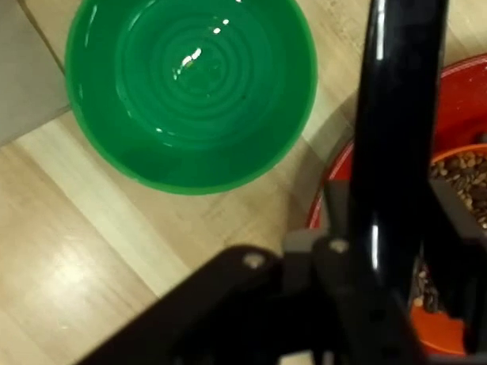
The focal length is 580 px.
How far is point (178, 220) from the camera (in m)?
0.348
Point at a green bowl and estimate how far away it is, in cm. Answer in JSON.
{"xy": [192, 69], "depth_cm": 31.7}
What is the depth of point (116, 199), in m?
0.342
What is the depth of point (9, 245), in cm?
34.4
